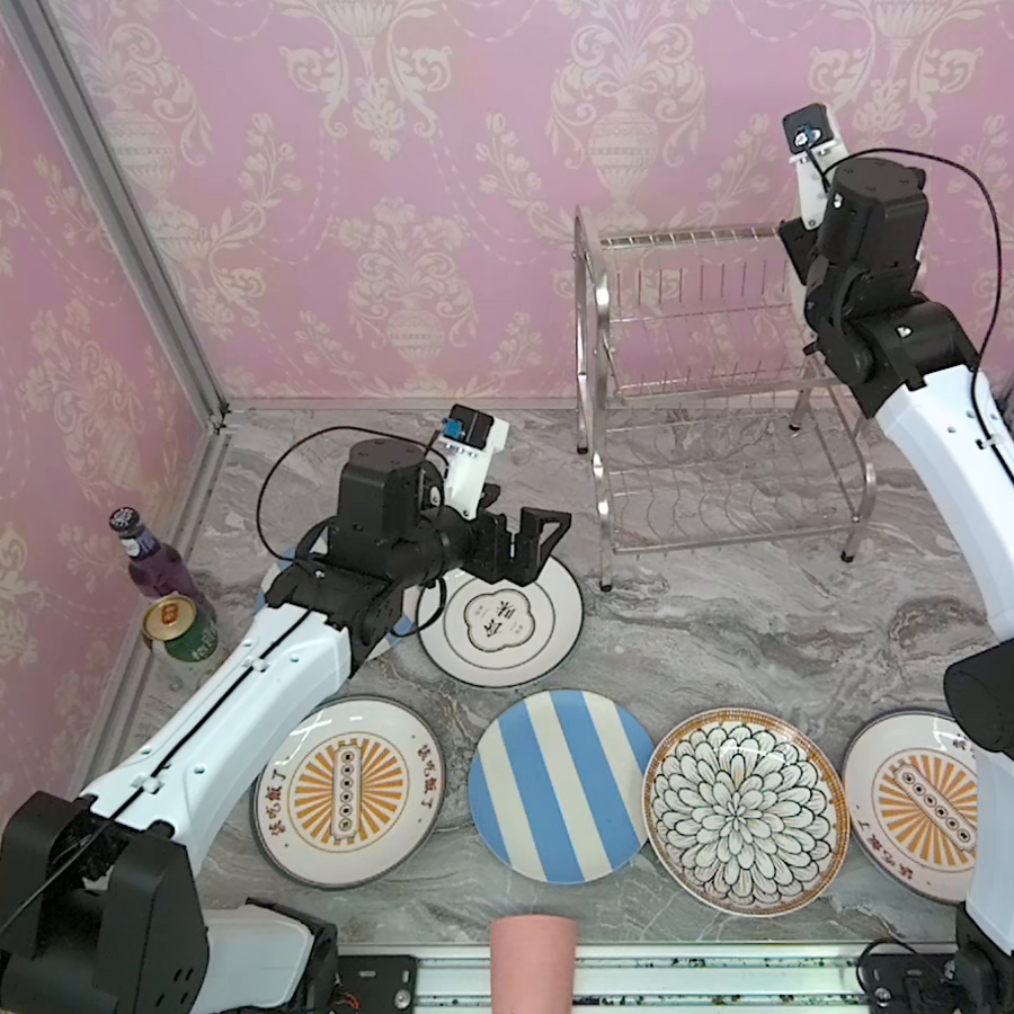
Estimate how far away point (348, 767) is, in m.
0.89
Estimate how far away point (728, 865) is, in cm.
82.5
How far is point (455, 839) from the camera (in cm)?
85.0
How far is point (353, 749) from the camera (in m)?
0.91
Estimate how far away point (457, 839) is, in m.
0.85
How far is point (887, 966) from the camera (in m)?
0.77
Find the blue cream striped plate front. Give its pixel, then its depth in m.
(561, 786), 0.881 m
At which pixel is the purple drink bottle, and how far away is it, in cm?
(156, 568), 89.5 cm
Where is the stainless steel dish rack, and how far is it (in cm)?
(691, 429), 120.8 cm
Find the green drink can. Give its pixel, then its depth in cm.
(186, 630), 88.1 cm
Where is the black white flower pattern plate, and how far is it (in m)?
(747, 810), 0.860 m
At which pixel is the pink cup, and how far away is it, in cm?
(534, 961), 72.3 cm
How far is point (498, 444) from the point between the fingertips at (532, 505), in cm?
10.8
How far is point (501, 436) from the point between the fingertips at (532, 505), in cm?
10.9
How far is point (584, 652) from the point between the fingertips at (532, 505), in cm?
24.6
